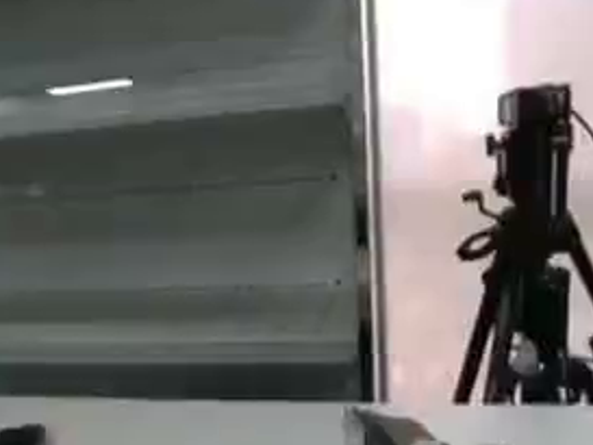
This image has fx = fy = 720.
Let me know the depth of point 400,55. [feet] Leave out the unit.
5.0
Where along the depth axis is point 94,140, counting from the camera (feet)? Leave out the unit.
4.7
How much distance lies between point 94,140 and point 429,242, point to point (feet)? Leave out the unit.
2.3
Looking at this photo, is point 509,291 farther from the camera than point 442,226? (Y/N)
N
